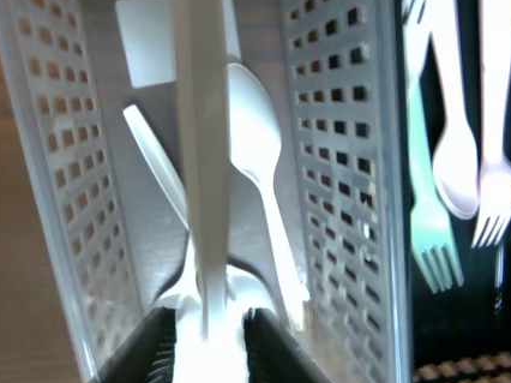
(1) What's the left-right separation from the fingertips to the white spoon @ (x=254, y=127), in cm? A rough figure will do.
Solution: 3 centimetres right
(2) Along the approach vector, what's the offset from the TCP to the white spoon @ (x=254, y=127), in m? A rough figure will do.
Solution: 0.13 metres
